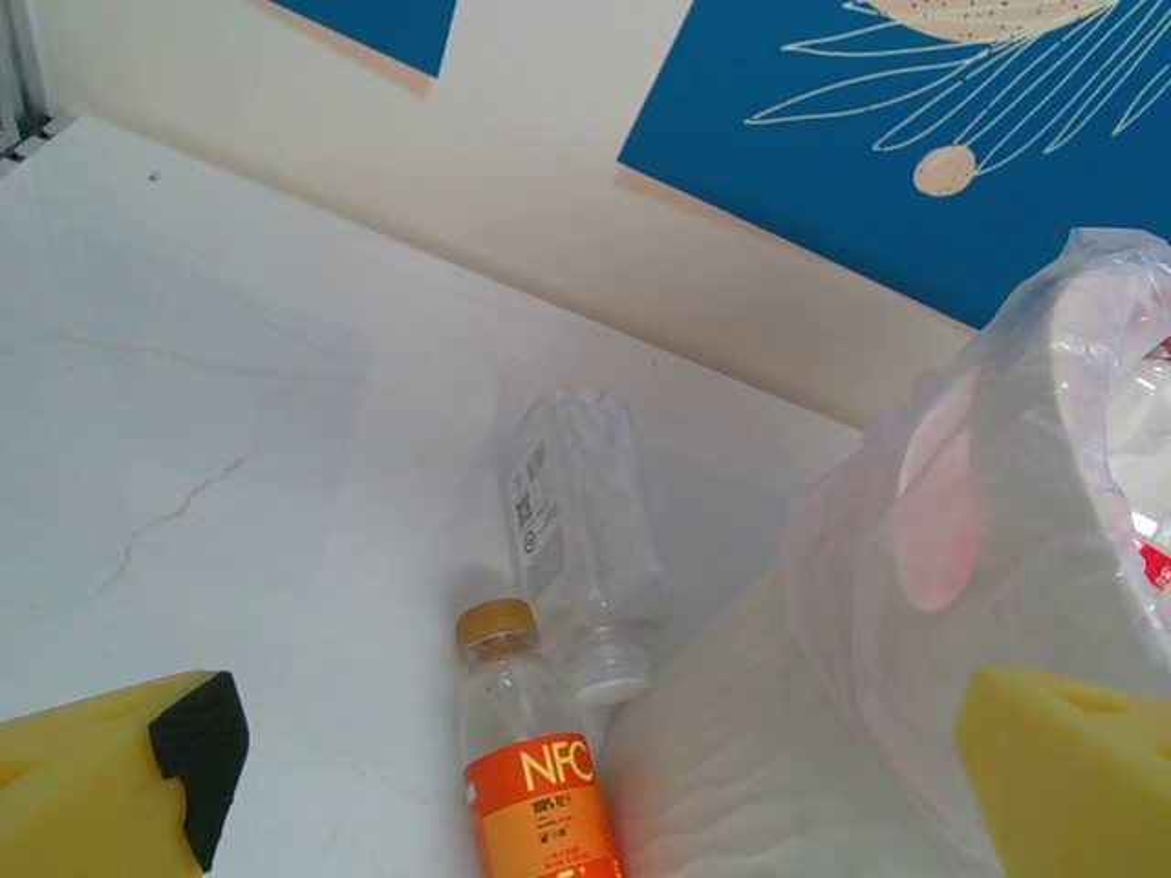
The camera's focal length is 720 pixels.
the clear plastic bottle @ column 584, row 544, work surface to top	8.2 centimetres
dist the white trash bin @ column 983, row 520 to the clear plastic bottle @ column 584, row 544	21.8 centimetres
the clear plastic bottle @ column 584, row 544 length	16.8 centimetres
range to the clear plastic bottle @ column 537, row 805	29.6 centimetres
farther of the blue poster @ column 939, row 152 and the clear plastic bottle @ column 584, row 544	the blue poster
